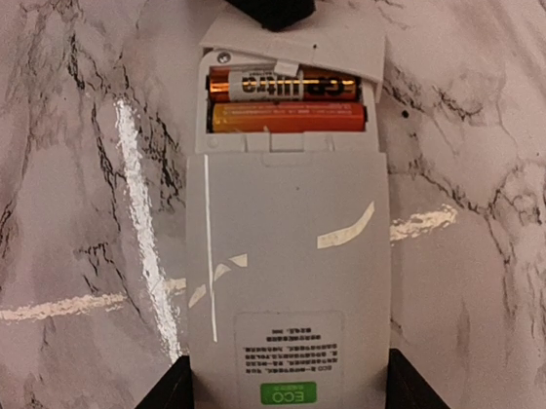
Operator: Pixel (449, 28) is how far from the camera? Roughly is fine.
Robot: Around 11 cm.
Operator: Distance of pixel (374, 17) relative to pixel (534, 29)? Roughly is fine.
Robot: 9 cm
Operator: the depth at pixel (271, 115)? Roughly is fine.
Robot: The depth is 9 cm.
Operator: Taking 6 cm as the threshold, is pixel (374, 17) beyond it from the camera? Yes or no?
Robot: yes
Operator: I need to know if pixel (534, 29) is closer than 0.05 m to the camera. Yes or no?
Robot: no
